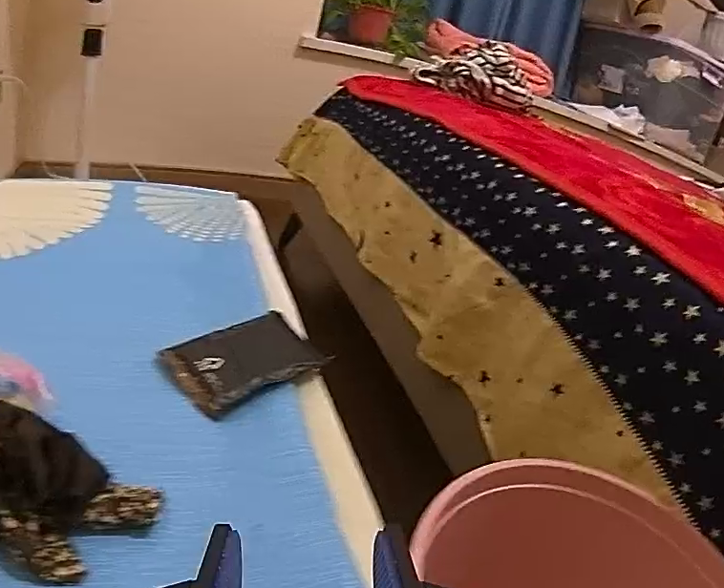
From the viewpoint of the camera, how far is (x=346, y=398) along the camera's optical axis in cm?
98.5

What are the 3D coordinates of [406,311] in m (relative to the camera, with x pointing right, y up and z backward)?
(0.057, -0.022, -0.752)

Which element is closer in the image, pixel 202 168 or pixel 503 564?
pixel 503 564

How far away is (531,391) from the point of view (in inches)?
19.75

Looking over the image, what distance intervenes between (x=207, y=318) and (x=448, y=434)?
0.347 m

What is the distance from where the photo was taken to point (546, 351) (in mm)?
493

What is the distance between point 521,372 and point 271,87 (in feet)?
4.274

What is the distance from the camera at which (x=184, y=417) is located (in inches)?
11.43

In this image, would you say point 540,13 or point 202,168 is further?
point 540,13

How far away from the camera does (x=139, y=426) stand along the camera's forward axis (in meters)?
0.275

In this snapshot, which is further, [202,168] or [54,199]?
[202,168]

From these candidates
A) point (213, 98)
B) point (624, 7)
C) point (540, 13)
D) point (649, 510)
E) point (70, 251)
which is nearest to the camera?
point (649, 510)

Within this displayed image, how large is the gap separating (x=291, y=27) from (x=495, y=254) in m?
1.204

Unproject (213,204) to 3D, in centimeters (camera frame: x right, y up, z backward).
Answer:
(-13.4, 8.5, -52.7)

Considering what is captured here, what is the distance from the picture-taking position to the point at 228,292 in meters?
0.401

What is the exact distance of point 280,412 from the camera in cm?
30.4

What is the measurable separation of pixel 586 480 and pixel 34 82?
155.3cm

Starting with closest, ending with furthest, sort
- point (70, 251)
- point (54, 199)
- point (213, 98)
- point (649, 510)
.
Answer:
point (649, 510) → point (70, 251) → point (54, 199) → point (213, 98)

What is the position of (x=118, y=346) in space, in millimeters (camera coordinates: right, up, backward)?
(-145, -29, -332)

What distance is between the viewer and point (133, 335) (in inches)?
13.54

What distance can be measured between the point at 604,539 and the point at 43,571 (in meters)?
0.336

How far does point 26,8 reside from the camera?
119.9cm

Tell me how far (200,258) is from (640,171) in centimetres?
76.0
